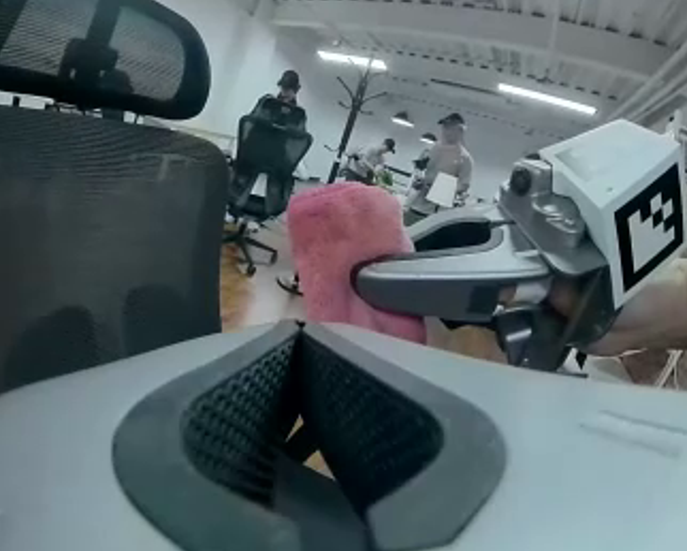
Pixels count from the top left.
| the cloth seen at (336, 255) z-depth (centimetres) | 18.7 |
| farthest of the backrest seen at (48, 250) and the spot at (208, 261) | spot at (208, 261) |
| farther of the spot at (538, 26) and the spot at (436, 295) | spot at (538, 26) |
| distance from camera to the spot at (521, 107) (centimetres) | 381.7 |
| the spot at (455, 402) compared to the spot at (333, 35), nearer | spot at (455, 402) |
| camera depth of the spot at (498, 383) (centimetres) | 8.4 |
